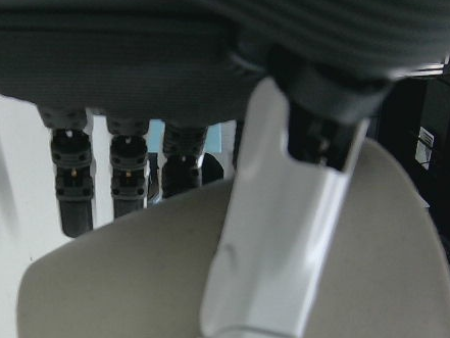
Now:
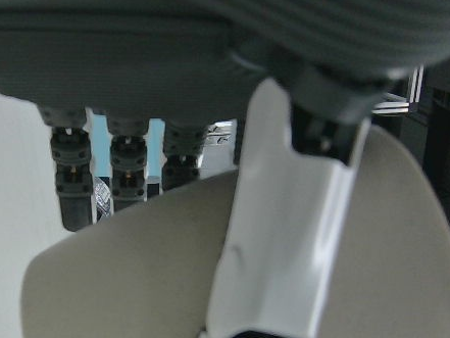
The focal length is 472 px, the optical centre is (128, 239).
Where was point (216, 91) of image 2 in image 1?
on the gripper
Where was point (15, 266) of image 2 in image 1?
hidden
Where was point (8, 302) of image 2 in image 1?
hidden
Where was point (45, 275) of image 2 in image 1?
moved
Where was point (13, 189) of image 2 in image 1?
hidden
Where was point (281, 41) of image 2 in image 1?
on the gripper
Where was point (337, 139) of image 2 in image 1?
on the gripper
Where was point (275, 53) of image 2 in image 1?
on the gripper
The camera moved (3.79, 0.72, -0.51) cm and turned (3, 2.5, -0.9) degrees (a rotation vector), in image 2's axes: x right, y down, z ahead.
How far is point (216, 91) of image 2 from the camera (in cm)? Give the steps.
Same point in image 1: it moves with the camera, so can't triangulate
Depth ≈ 8.8 cm
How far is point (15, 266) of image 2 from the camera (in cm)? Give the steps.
Same point in image 1: hidden, so can't triangulate
Depth ≈ 40.1 cm
